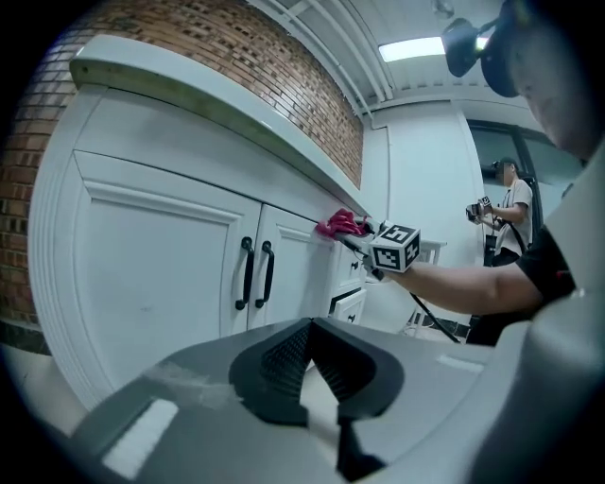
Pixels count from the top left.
**Question:** How far apart, point to point, are the spot at pixel (367, 337) and the cloth seen at (341, 224)? (Use missing if it's out of view.)
**Answer:** 0.296 meters.

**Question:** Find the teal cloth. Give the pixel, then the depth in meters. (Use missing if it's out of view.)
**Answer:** missing

